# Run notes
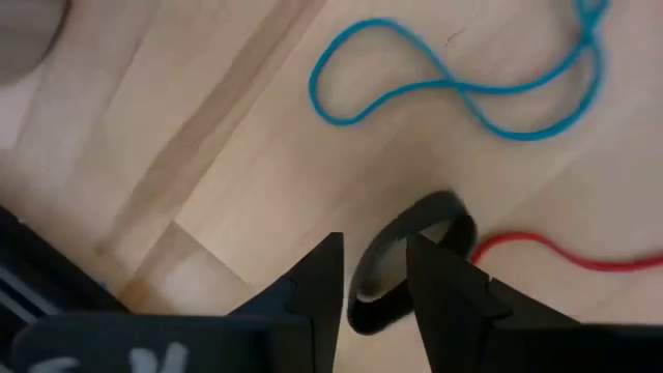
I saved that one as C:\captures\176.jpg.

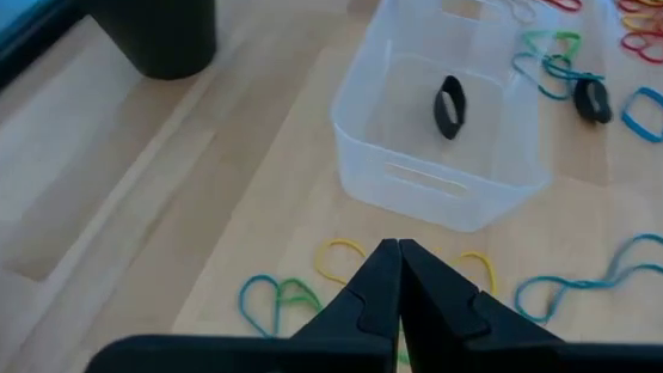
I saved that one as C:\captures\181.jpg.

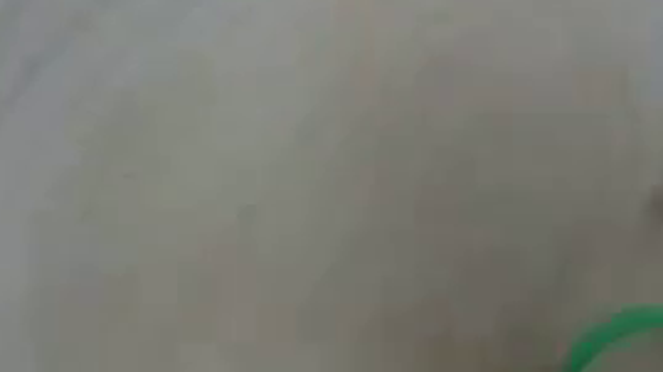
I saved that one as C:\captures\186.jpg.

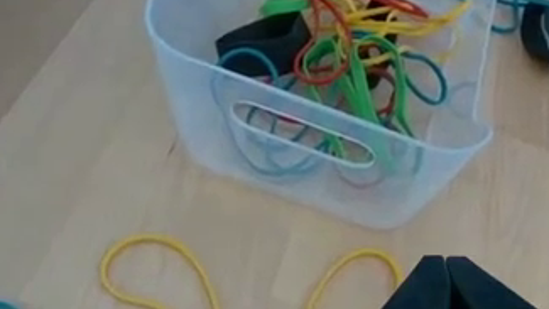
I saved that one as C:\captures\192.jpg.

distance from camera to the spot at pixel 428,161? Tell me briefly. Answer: About 199 mm from the camera.
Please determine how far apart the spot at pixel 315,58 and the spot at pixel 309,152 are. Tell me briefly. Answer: Just about 84 mm.
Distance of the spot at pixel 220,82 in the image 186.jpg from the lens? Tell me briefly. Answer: It's about 112 mm away.
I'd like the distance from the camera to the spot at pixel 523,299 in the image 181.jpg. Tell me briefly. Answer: Around 269 mm.
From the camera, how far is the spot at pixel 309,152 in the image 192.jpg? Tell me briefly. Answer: I'd say 225 mm.
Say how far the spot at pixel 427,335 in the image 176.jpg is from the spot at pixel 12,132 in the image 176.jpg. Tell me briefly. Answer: Best guess: 187 mm.
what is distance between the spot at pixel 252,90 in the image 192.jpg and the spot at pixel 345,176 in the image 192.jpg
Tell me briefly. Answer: Roughly 57 mm.
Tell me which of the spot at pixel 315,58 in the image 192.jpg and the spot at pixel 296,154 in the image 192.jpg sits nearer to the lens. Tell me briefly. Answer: the spot at pixel 296,154 in the image 192.jpg
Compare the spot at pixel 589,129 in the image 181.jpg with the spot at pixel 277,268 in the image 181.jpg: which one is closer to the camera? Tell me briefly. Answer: The spot at pixel 277,268 in the image 181.jpg, by the look of it.
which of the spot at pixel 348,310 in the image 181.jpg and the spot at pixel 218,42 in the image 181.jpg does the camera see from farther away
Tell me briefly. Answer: The spot at pixel 218,42 in the image 181.jpg, by depth.
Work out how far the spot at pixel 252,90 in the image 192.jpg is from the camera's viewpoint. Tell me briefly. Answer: I'd estimate 202 mm.
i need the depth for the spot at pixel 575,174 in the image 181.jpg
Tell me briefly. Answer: Depth: 325 mm.
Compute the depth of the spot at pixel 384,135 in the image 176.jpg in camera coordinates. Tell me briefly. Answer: I'd say 118 mm.
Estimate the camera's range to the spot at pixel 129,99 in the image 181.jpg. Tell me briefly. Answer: Estimated at 354 mm.
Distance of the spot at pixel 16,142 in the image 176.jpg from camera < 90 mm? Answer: no
